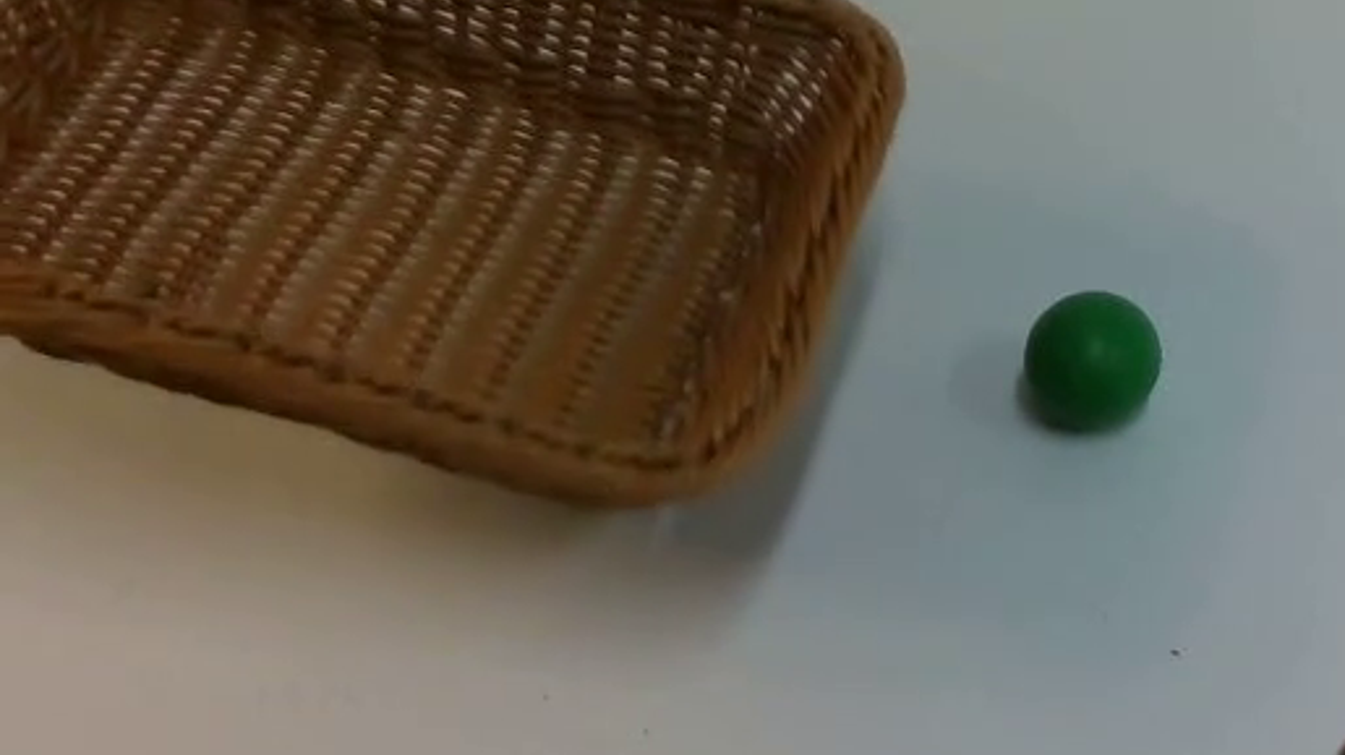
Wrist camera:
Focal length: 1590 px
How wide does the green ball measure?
around 42 mm
